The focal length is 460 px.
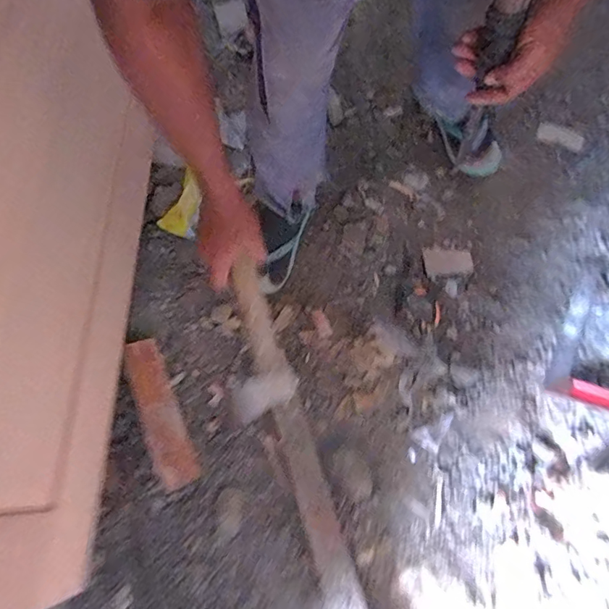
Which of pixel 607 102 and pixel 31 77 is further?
pixel 607 102

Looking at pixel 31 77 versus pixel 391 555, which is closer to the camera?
pixel 31 77

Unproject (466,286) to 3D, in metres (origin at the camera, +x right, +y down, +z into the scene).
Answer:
(0.349, -0.039, 0.989)

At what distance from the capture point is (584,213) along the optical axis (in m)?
1.021

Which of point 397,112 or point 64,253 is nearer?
point 64,253

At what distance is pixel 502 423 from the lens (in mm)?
880

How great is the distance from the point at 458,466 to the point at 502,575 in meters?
0.187

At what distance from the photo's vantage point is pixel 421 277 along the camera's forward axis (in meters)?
0.985

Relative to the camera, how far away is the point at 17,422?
0.548 m

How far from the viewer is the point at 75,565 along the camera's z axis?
0.628m

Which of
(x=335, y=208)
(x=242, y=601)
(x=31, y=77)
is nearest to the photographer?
(x=31, y=77)

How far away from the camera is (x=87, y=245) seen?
2.389 ft

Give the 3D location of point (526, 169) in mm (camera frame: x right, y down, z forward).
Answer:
(520, -317, 1075)

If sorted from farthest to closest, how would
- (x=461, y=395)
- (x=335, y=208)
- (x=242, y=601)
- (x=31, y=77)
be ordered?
(x=335, y=208)
(x=461, y=395)
(x=242, y=601)
(x=31, y=77)

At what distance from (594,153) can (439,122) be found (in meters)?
0.368

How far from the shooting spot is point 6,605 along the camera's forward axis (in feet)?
1.642

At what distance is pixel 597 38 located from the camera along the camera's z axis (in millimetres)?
1101

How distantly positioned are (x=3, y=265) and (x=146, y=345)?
14.77 inches

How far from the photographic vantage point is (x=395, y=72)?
109.3 centimetres

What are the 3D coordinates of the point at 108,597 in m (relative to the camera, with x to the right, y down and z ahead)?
(-0.324, 0.486, 0.759)

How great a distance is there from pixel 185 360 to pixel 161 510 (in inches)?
10.64

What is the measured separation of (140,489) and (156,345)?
26.2 cm

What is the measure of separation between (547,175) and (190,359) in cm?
90.4
